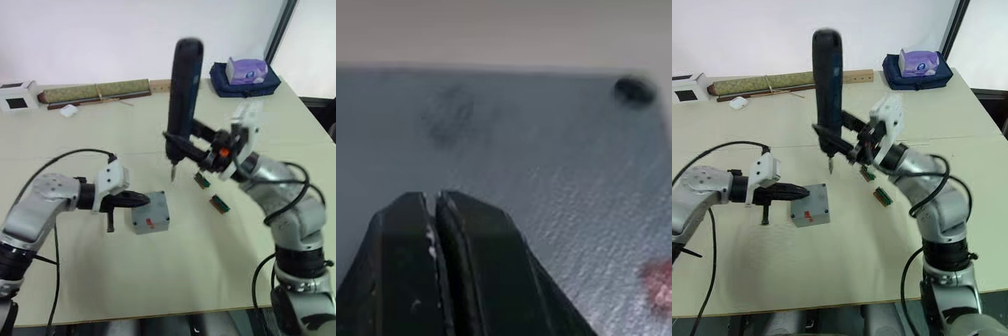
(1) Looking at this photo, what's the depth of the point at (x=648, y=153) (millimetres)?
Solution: Around 120 mm.
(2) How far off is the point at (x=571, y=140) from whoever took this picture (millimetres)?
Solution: Around 118 mm.
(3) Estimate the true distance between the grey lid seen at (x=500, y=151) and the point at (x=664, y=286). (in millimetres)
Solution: Around 33 mm.
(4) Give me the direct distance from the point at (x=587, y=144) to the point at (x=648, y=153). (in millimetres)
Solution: Around 10 mm.
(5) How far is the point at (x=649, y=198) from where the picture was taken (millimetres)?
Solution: Around 116 mm.
